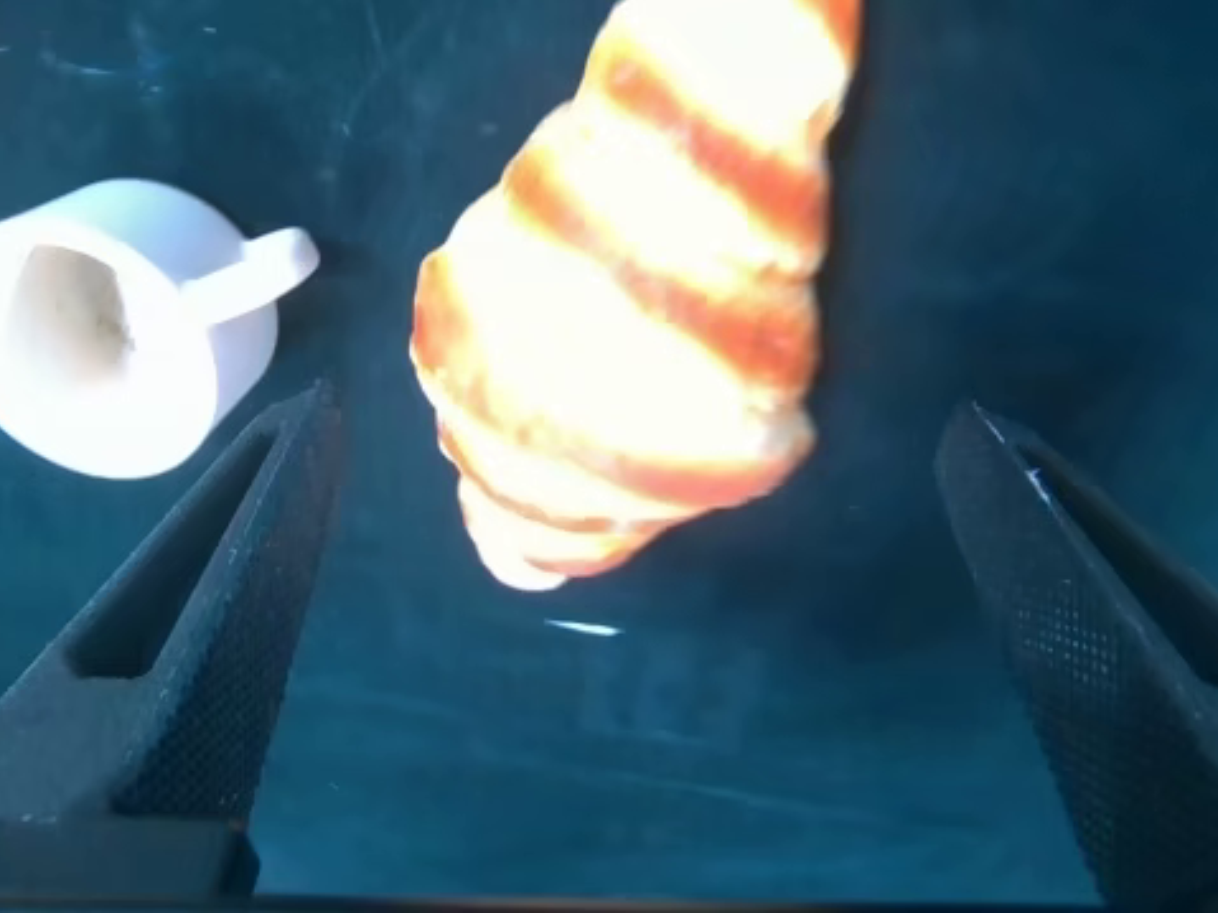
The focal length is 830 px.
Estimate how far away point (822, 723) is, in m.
0.25
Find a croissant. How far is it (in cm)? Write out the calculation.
Position in the image: (616, 331)
Edge pixels: (424, 263), (816, 307)
Apparent size = √((816 - 424)² + (307 - 263)²) = 394 px
Actual size ≈ 7.1 cm
Distance from the camera = focal length × actual size / apparent size = 830 × 7.1 / 394 = 15.0 cm
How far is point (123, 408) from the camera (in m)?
0.18
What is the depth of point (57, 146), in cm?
17.2
